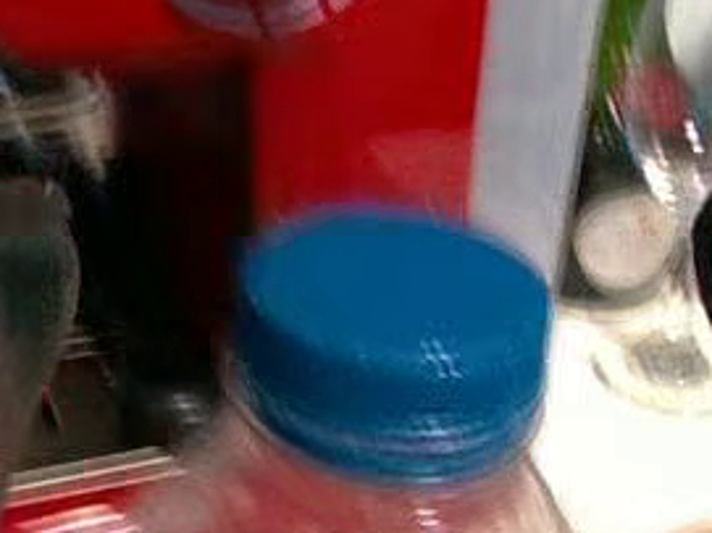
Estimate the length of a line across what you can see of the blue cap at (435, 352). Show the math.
Real size ~ 3.2 cm
Edge pixels: (235, 331), (546, 365)
Size in pixels = sqrt((546 - 235)**2 + (365 - 331)**2) = 313 px
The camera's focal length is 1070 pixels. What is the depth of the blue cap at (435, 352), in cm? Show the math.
Depth = focal length * real size / size in pixels = 1070 * 3.2 / 313 = 10.9 cm
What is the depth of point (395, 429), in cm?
10.0
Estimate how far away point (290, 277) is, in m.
0.111
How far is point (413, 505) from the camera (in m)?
0.102
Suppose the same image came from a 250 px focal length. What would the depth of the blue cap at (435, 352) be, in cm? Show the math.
Depth = focal length * real size / size in pixels = 250 * 3.2 / 313 = 2.6 cm
